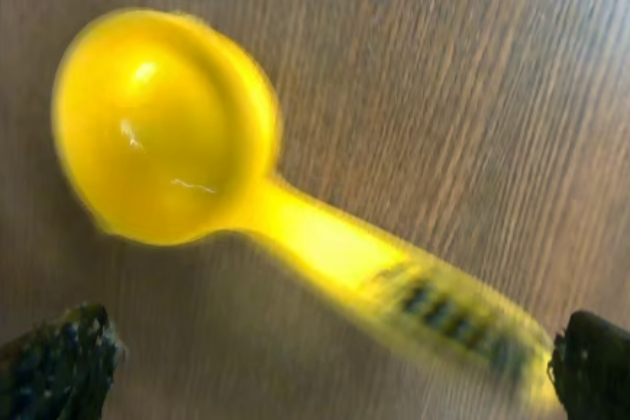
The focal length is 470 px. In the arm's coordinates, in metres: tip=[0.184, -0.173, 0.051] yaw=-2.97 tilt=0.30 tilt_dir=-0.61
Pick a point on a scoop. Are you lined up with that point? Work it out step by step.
Scoop: pixel (165, 118)
Spot straight below the gripper: (382, 223)
Gap right in the image: about -0.076 m
Gap up in the image: about 0.032 m
Image right, in the arm's axes = (cos(yaw), sin(yaw)) = (cos(-2.97), sin(-2.97)) = (-0.985, -0.171)
Image up, in the arm's axes = (-sin(yaw), cos(yaw)) = (0.171, -0.985)
Move = gap right * image right + gap up * image up = -0.076 * (-0.985, -0.171) + 0.032 * (0.171, -0.985) = (0.080, -0.019) m
New position = tip + move = (0.184, -0.173) + (0.080, -0.019) = (0.264, -0.192) m
Distance to move = sqrt(0.080^2 + (-0.019)^2) = 0.082 m
Lined up (within 0.02 m)? 0.082 >= 0.02, so no
